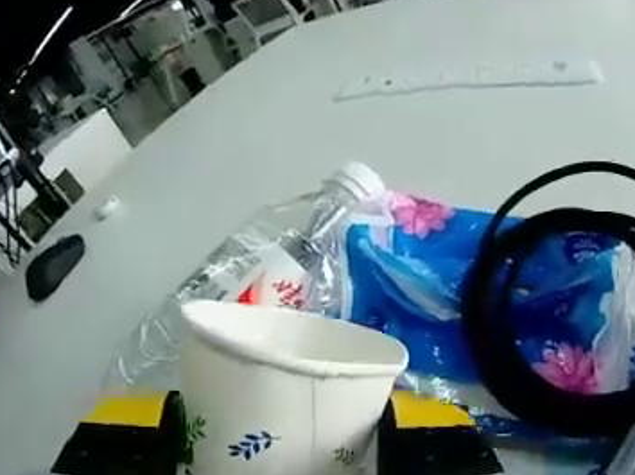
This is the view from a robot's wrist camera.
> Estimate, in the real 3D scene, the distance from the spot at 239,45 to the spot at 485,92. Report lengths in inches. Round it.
125 in
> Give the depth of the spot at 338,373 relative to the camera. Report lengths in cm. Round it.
8 cm
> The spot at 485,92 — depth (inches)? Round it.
12 in
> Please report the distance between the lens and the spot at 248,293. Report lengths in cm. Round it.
15 cm
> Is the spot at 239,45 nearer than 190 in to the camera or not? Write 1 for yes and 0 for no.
1
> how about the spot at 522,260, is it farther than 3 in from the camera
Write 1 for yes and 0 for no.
1
